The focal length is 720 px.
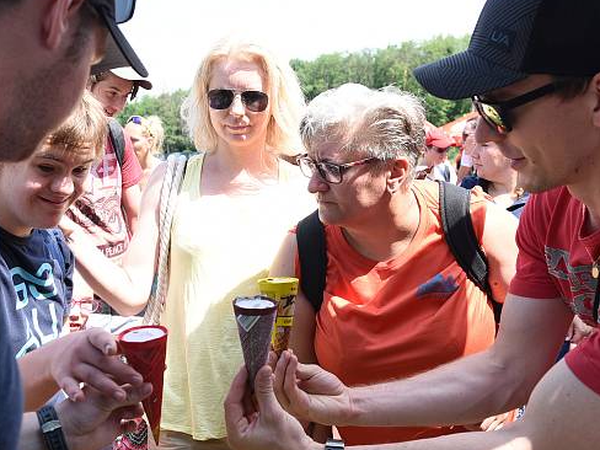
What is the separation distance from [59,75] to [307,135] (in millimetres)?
1980

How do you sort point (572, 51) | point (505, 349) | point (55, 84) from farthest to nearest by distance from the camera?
point (505, 349)
point (572, 51)
point (55, 84)

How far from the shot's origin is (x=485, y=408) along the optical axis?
9.10 ft

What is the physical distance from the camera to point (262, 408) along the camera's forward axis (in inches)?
90.7

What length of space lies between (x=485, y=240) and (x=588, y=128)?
3.23ft

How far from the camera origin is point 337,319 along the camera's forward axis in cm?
308

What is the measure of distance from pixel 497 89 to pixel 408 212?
41.8 inches

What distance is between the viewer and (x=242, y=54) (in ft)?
12.5

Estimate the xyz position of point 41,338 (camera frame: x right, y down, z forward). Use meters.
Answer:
(-0.91, 0.40, 2.52)

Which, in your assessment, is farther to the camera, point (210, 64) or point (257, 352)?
point (210, 64)

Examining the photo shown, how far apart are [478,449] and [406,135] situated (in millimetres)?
1531

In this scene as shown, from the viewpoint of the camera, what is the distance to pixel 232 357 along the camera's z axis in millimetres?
3419

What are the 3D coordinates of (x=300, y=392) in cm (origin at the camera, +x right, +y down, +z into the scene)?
(0, 61, 263)

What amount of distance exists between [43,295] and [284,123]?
175cm

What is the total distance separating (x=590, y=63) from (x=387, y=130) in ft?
3.81

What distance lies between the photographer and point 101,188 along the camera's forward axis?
4915 millimetres

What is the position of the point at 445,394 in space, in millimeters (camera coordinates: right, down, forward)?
(553, 642, 2755)

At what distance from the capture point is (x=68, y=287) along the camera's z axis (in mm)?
2772

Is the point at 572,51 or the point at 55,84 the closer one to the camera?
the point at 55,84

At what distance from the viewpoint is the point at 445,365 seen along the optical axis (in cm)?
286

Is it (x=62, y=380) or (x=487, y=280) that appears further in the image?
(x=487, y=280)

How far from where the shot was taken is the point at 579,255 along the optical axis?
240 centimetres

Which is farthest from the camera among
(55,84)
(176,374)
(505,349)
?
(176,374)
